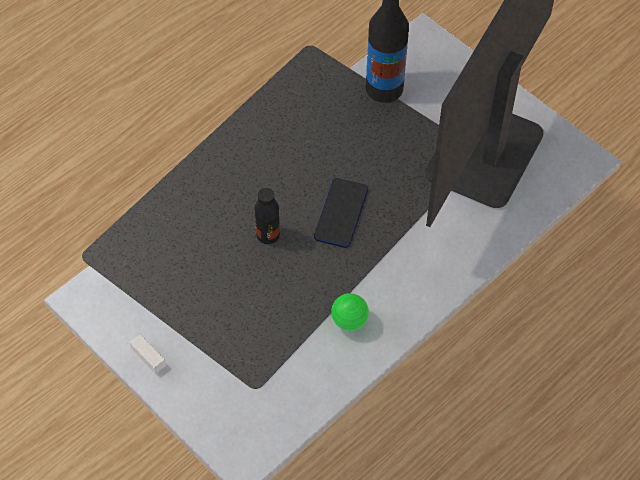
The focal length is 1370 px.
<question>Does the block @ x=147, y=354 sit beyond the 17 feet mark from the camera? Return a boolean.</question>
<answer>False</answer>
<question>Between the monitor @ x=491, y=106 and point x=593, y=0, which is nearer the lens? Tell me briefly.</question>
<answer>That's the monitor @ x=491, y=106.</answer>
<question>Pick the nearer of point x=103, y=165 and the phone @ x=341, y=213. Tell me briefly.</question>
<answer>Pretty sure it's the phone @ x=341, y=213.</answer>
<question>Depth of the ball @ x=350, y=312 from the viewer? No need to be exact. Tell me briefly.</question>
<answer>Somewhere near 8 feet.</answer>
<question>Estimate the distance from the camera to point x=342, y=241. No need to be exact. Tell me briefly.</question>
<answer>8 feet from the camera.</answer>
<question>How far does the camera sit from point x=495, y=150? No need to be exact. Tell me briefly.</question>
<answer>Somewhere near 8 feet.</answer>
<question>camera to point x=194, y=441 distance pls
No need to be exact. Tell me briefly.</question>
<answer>Roughly 8 feet from the viewpoint.</answer>
